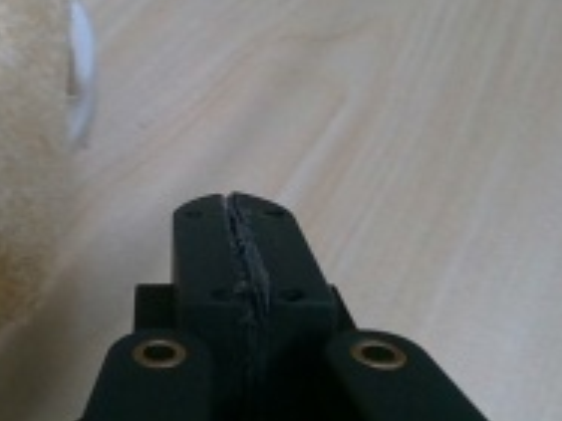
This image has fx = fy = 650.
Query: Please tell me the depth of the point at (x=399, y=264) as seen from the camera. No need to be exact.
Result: 0.16m or so.
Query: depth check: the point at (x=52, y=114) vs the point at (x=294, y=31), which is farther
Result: Looks like the point at (x=294, y=31).
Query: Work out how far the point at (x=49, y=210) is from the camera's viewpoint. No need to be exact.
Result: Somewhere near 0.10m.
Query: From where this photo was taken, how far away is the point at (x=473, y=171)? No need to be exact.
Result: 0.18m.
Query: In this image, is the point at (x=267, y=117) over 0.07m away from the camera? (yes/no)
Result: yes
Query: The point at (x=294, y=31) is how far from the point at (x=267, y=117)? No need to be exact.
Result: Roughly 0.03m.
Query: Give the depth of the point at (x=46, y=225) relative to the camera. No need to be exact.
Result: That's 0.10m.
